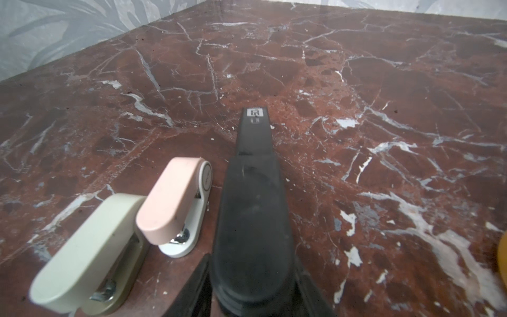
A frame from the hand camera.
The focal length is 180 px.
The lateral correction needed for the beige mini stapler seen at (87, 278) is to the left.
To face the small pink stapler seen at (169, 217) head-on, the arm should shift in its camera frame up.
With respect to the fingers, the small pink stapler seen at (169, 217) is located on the left.
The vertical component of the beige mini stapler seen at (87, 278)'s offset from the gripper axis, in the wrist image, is 0.001 metres down.
